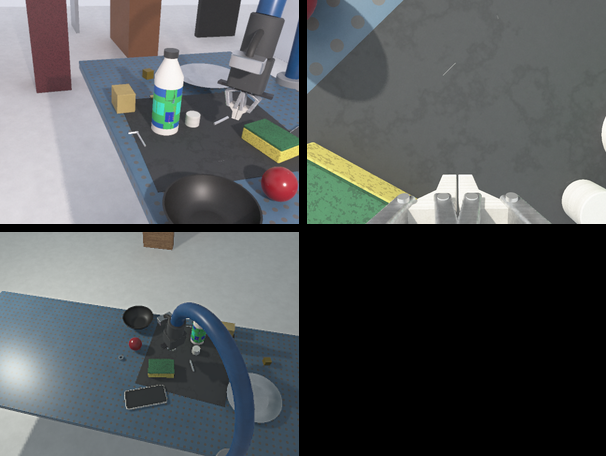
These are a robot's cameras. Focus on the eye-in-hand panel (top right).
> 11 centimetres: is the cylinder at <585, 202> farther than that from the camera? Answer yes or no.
yes
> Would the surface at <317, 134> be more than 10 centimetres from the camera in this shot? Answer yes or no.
yes
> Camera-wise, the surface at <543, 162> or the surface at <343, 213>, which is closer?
the surface at <343, 213>
